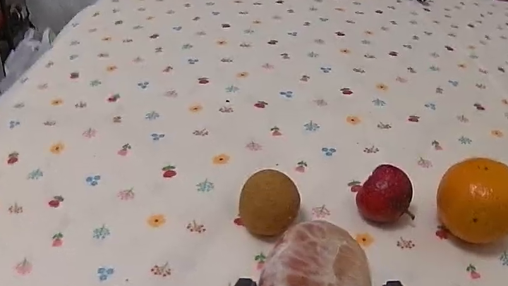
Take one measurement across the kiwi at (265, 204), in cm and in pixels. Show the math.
True size ≈ 2.7 cm
Opposite edges: (244, 225), (291, 179)
Size in the image = sqrt((291 - 244)^2 + (225 - 179)^2) = 66 px
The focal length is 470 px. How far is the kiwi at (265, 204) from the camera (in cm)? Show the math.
Depth = focal length * true size / size in the image = 470 * 2.7 / 66 = 19.2 cm
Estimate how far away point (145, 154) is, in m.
0.225
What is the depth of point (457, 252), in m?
0.202
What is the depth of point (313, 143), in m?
0.247
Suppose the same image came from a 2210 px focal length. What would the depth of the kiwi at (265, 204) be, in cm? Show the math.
Depth = focal length * true size / size in the image = 2210 * 2.7 / 66 = 90.4 cm
